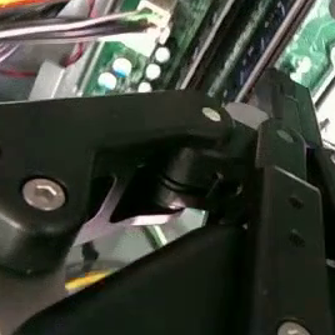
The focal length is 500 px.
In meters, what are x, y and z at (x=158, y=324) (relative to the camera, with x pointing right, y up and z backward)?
(-0.001, -0.021, -0.069)

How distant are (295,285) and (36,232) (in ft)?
0.125

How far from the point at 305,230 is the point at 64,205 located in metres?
0.041

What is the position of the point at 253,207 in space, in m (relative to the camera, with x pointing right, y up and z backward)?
(0.016, -0.007, -0.091)

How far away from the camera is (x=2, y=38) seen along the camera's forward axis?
0.526 ft

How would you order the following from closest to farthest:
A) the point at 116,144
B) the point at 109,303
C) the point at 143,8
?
the point at 109,303, the point at 116,144, the point at 143,8

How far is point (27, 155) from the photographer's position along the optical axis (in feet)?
0.273

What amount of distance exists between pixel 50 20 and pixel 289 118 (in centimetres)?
8.2

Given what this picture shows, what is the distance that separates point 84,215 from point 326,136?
165 mm

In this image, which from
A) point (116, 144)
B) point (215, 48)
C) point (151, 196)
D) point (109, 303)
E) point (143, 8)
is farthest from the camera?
point (215, 48)

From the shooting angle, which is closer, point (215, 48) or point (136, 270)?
point (136, 270)

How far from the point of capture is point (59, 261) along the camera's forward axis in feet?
0.263

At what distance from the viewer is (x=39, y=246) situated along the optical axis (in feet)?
0.245

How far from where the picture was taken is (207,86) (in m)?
0.213

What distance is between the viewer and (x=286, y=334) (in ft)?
0.215

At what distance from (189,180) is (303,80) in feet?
0.392

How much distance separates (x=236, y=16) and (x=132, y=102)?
0.105 metres

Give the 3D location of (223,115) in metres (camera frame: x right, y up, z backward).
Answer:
(0.014, 0.013, -0.119)

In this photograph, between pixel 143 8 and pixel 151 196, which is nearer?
pixel 151 196

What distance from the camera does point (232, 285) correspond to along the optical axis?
0.079m

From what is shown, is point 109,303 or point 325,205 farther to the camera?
point 325,205

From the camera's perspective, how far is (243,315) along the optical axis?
0.227 ft

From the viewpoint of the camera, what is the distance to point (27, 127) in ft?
0.292
